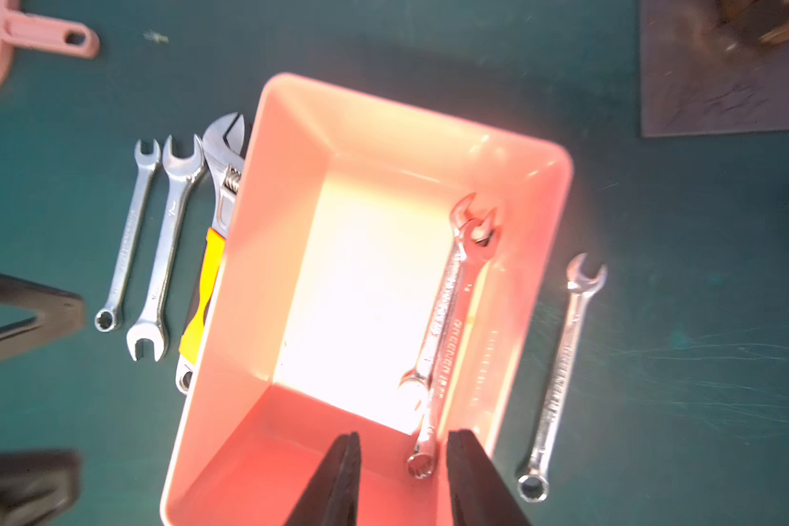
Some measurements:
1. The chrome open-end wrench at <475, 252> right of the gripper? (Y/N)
Y
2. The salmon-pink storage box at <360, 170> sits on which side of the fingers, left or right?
Left
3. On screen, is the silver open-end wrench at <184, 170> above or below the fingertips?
Above
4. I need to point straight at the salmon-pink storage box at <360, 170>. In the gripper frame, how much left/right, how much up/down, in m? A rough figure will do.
0.03 m to the left and 0.05 m up
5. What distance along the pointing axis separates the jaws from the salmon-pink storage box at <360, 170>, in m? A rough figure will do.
0.19 m
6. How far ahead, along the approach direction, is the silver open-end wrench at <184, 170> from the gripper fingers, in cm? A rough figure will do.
20 cm
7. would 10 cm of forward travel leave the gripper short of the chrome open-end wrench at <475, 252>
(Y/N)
Y
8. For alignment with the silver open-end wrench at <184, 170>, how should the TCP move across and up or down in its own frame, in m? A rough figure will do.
0.17 m to the left and 0.05 m up
